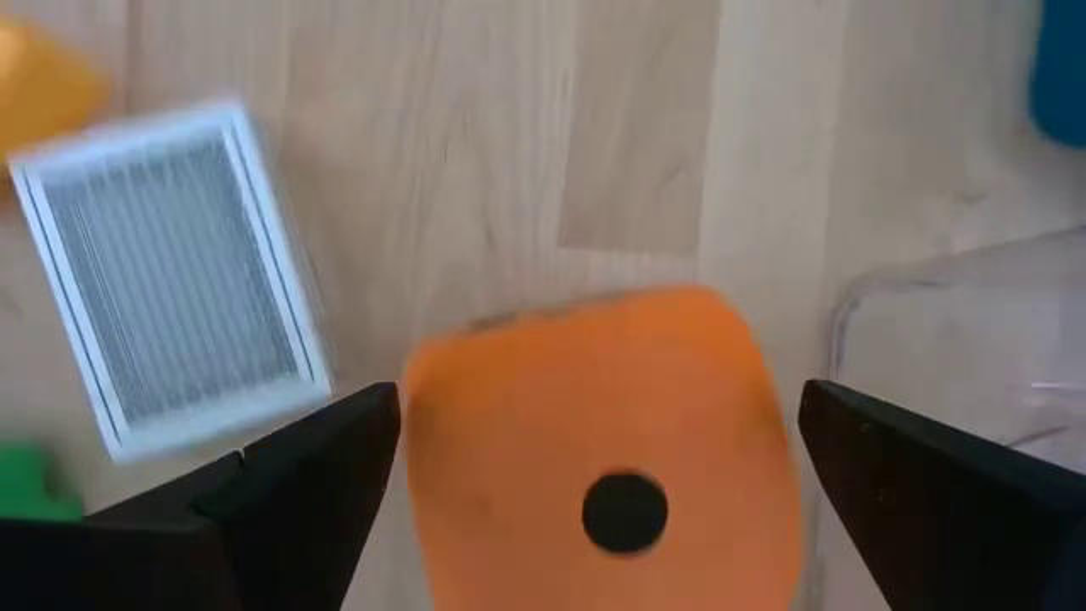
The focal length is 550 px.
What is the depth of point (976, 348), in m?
0.20
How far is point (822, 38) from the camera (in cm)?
19.1
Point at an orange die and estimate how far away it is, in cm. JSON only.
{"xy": [606, 459], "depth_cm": 11.1}
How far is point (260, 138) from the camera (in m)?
0.17
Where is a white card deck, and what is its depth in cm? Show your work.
Pixel: (170, 297)
Endpoints: (124, 123), (222, 436)
Size in pixels = √((222 - 124)² + (436 - 123)²) = 328 px
True size ≈ 9.3 cm
Distance from the camera = focal length × true size / size in pixels = 550 × 9.3 / 328 = 15.6 cm
